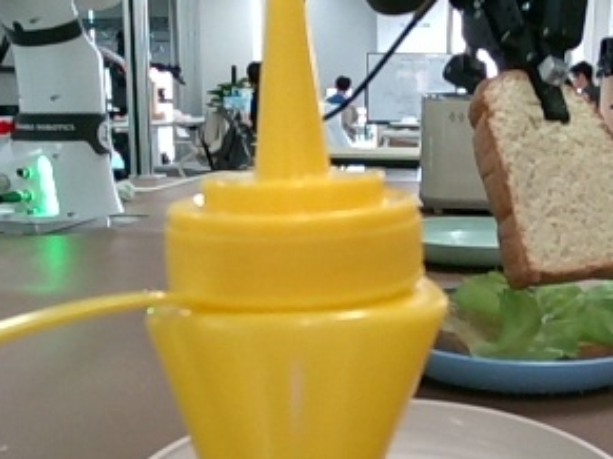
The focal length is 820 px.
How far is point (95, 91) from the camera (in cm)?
108.5
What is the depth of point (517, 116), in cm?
52.7
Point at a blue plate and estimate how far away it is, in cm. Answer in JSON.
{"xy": [456, 369], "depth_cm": 46.9}
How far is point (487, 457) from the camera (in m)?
0.358
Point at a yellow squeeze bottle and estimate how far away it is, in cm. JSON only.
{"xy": [293, 337], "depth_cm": 9.9}
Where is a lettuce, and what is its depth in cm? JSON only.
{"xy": [540, 323], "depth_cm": 51.1}
